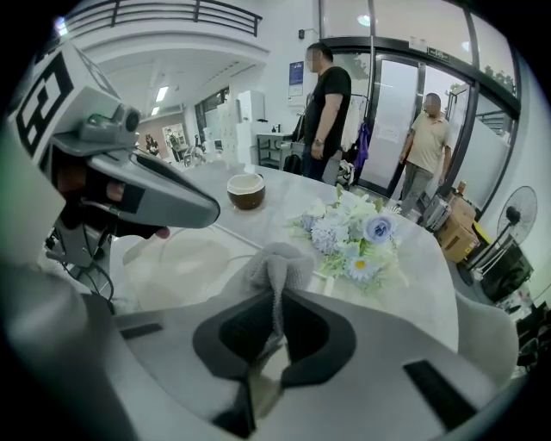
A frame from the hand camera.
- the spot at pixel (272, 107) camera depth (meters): 2.114
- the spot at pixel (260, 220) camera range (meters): 0.301
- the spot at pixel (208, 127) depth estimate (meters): 3.383
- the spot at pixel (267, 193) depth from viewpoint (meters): 0.398
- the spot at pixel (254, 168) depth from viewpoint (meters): 0.590
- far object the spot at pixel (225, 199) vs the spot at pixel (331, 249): spot at pixel (225, 199)
